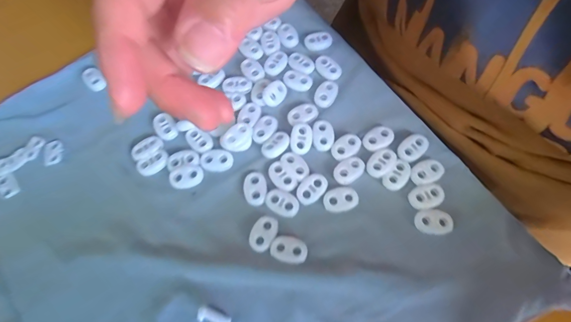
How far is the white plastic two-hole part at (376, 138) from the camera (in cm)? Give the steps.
Edges: (363, 138), (394, 138)
Physical size ~ 2.1 cm
Size in pixels = 394 - 363 = 31 px
Focal length ~ 310 px
Depth = focal length * physical size / size in pixels = 310 * 2.1 / 31 = 21.0 cm
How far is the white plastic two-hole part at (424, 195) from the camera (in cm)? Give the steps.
Edges: (408, 199), (444, 193)
Physical size ~ 2.3 cm
Size in pixels = sqrt((444 - 408)**2 + (199 - 193)**2) = 36 px
Depth = focal length * physical size / size in pixels = 310 * 2.3 / 36 = 19.8 cm
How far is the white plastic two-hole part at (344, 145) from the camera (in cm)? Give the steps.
Edges: (331, 154), (360, 139)
Physical size ~ 2.2 cm
Size in pixels = sqrt((360 - 331)**2 + (154 - 139)**2) = 33 px
Depth = focal length * physical size / size in pixels = 310 * 2.2 / 33 = 20.7 cm
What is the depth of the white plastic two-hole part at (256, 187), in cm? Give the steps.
Edges: (254, 171), (254, 206)
Physical size ~ 2.3 cm
Size in pixels = 206 - 171 = 35 px
Depth = focal length * physical size / size in pixels = 310 * 2.3 / 35 = 20.4 cm
